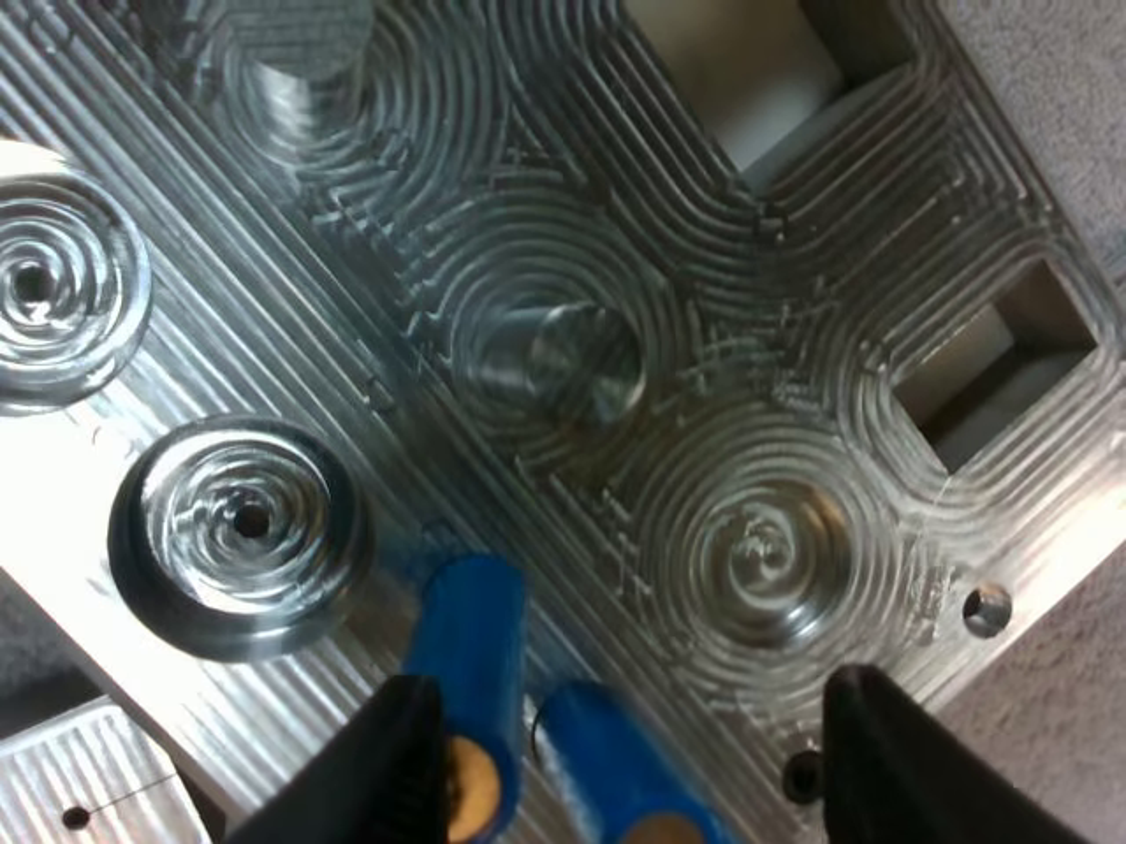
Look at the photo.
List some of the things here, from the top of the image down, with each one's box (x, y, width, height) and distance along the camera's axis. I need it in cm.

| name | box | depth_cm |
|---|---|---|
| machined metal plate | [0, 0, 1126, 844] | 19.1 |
| blue cylinder | [403, 556, 121, 288] | 15.7 |
| blue cylinder | [537, 682, 190, 162] | 15.5 |
| machined metal plate | [0, 698, 209, 146] | 19.9 |

